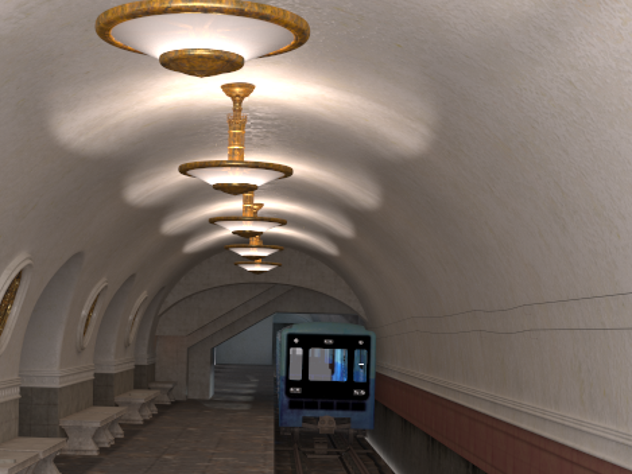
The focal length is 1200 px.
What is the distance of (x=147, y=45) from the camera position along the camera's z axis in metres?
5.54

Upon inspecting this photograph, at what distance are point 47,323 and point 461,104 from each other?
9.77m

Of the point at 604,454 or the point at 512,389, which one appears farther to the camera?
the point at 512,389

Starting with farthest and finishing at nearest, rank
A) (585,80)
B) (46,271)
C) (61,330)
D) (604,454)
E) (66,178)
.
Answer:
(61,330) → (46,271) → (66,178) → (604,454) → (585,80)

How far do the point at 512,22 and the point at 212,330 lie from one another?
25071 mm

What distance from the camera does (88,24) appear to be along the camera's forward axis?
7.85 meters

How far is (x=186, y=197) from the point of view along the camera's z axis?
17.6 m

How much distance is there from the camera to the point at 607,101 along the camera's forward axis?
21.6ft

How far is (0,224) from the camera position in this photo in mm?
11049

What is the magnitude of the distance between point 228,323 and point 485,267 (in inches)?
760

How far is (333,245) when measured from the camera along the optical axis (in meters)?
24.0

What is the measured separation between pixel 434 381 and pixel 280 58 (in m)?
9.83

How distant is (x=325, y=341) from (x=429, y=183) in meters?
15.5

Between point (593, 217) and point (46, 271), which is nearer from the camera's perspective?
point (593, 217)

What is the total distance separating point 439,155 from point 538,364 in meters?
2.22

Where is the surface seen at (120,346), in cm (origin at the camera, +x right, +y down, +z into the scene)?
(-391, 220, 2366)

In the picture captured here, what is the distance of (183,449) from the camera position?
60.0ft

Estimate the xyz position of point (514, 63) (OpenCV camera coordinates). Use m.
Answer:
(1.14, -1.00, 7.20)

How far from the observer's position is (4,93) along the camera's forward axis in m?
8.32

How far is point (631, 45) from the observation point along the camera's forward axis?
5.79 metres

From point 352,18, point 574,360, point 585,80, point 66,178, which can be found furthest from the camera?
point 66,178

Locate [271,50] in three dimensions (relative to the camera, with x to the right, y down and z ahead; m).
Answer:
(-0.22, -0.88, 5.75)

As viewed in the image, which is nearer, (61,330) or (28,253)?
(28,253)
